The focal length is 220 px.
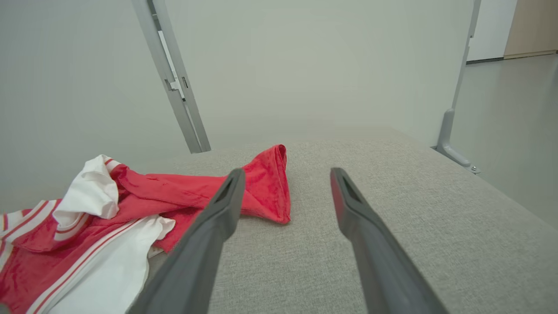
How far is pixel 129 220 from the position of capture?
26.4cm

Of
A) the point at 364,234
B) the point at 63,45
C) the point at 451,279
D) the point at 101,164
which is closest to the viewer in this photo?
the point at 364,234

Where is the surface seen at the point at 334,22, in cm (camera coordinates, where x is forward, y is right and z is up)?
(64.7, 16.7, 40.5)

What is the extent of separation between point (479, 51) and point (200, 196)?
11.381ft

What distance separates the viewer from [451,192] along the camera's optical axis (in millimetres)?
276

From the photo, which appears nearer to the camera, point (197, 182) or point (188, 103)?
point (197, 182)

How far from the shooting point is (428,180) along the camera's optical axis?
11.93 inches

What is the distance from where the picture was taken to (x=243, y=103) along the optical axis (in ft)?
2.385

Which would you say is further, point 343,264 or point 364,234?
point 343,264

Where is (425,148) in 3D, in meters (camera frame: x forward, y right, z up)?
(0.384, 0.263, 0.014)

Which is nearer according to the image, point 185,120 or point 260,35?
point 260,35

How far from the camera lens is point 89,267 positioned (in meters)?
0.225

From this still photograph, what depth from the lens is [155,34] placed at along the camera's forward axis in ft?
2.005

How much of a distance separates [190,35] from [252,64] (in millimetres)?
193

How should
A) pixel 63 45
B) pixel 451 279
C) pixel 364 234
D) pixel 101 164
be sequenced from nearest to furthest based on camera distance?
pixel 364 234 → pixel 451 279 → pixel 101 164 → pixel 63 45

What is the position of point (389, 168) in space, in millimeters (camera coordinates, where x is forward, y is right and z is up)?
(333, 171, -20)

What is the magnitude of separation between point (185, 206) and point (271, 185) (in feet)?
0.366

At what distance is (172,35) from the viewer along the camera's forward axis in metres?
0.616

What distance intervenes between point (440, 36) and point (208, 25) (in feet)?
2.448

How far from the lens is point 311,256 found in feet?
0.720

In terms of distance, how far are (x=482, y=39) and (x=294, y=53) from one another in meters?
3.006

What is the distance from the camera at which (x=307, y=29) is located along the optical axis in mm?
648

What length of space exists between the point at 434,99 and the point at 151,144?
1.056 metres
